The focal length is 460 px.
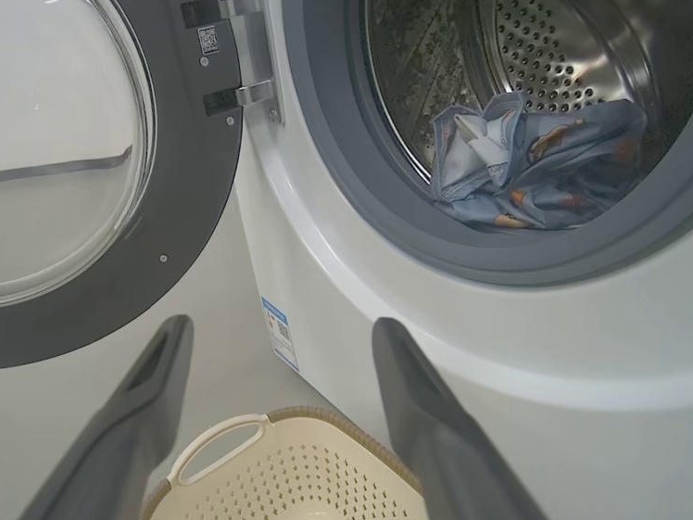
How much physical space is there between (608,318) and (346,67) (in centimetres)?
29.8

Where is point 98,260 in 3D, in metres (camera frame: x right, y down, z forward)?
(-0.244, 0.000, 0.414)

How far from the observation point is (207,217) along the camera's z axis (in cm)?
46.1

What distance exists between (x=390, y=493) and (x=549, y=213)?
0.908ft

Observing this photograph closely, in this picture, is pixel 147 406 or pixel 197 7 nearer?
pixel 147 406

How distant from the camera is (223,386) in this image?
2.253 feet

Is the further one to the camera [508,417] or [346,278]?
[346,278]

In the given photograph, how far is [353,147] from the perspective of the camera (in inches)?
16.91

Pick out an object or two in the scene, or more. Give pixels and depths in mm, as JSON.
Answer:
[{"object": "steel drum", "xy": [539, 44], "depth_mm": 634}]

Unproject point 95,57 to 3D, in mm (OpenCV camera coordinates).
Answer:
(-204, -166, 351)

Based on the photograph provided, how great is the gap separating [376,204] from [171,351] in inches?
13.16

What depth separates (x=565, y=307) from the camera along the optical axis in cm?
30.8

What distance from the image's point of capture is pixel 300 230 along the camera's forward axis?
484mm

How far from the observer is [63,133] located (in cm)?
35.8

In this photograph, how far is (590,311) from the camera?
0.295 meters

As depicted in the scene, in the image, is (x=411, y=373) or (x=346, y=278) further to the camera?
(x=346, y=278)

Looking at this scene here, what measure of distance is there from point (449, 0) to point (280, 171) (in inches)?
13.72

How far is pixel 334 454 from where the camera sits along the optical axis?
46.2cm
